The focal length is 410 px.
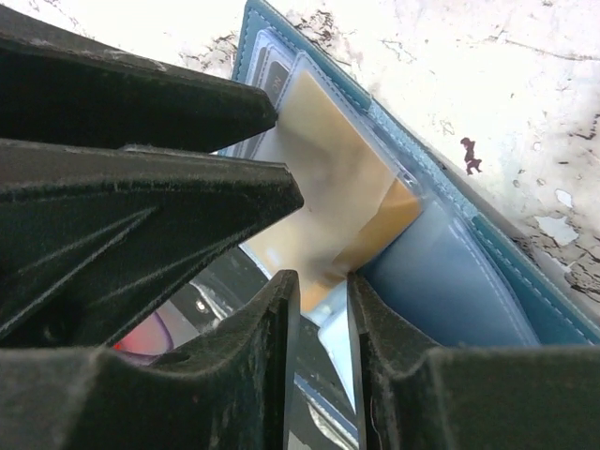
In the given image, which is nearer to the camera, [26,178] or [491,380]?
[491,380]

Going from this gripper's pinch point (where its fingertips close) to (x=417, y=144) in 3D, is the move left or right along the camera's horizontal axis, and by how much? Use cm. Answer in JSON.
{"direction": "right", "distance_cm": 2.3}

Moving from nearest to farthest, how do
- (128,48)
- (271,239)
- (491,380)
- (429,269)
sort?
(491,380) < (429,269) < (271,239) < (128,48)

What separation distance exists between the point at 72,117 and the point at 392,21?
8.7 centimetres

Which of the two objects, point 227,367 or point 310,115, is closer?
point 227,367

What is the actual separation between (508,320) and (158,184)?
0.09 m

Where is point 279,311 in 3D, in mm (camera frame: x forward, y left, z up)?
(107, 5, -23)

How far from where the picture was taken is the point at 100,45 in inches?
4.38

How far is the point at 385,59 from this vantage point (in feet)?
0.35

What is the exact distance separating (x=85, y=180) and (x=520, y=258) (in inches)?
3.82

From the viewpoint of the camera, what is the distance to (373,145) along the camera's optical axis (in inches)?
4.40

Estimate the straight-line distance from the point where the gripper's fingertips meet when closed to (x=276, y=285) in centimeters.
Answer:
2.9

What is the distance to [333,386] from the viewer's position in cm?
20.4

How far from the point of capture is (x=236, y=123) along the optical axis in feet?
0.42

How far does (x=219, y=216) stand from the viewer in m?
0.10

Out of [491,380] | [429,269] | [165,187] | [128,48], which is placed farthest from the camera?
[128,48]

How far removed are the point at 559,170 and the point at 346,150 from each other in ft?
0.18

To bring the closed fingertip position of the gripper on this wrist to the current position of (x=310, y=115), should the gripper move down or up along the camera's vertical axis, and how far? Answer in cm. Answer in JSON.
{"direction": "up", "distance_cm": 5.3}

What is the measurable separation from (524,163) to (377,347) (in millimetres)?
53

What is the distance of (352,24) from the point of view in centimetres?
11.0

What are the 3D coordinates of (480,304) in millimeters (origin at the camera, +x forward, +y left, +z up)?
(102, -47, -21)

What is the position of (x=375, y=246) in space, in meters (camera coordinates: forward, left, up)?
(0.126, -0.024, -0.007)

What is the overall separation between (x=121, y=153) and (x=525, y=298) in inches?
3.91

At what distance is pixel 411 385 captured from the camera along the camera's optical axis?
40mm

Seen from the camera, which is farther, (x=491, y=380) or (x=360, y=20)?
(x=360, y=20)

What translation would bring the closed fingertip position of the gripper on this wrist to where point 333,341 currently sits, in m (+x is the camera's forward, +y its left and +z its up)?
(0.009, -0.005, -0.026)

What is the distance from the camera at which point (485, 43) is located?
85 millimetres
